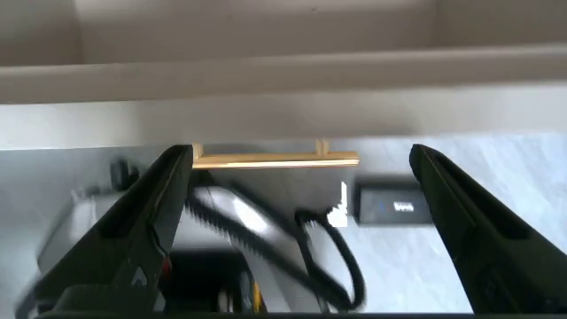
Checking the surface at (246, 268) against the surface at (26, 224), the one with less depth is the surface at (246, 268).
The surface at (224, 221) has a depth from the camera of 44.5 centimeters.
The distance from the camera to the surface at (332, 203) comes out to 71.9 centimeters.
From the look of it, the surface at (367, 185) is 69.2 centimeters from the camera.
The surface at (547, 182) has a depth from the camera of 68.8 centimeters.
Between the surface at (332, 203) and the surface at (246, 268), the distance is 30.9 centimeters.
